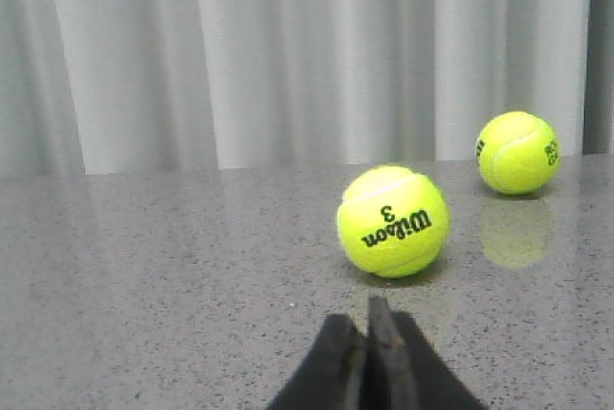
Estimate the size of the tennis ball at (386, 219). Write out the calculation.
True size ≈ 6.5 cm
Endpoints: (343, 201), (443, 244)
Apparent size = √((443 - 343)² + (244 - 201)²) = 109 px
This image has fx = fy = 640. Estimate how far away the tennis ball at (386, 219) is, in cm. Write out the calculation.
Distance = focal length · true size / apparent size = 640 · 6.5 / 109 = 38.2 cm
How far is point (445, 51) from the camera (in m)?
0.633
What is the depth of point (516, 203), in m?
0.520
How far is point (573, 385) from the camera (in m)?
0.280
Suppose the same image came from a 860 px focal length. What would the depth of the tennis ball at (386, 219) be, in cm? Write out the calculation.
Distance = focal length · true size / apparent size = 860 · 6.5 / 109 = 51.3 cm
